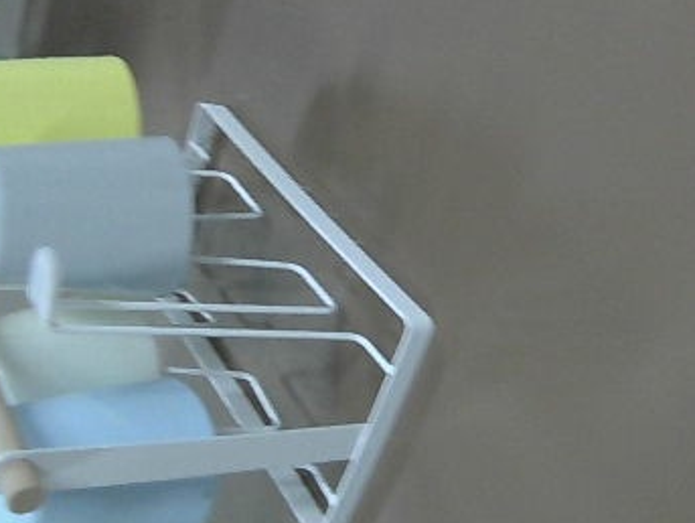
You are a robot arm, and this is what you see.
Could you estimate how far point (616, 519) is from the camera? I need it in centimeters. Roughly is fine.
Its depth is about 33 cm.
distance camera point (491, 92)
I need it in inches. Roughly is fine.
I'd estimate 15 in.
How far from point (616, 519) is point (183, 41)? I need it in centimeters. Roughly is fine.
~41 cm
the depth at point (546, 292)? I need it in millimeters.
The depth is 357 mm.
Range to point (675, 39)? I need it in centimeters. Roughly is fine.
Point (675, 39) sits about 31 cm away.
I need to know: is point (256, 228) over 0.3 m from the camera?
Yes
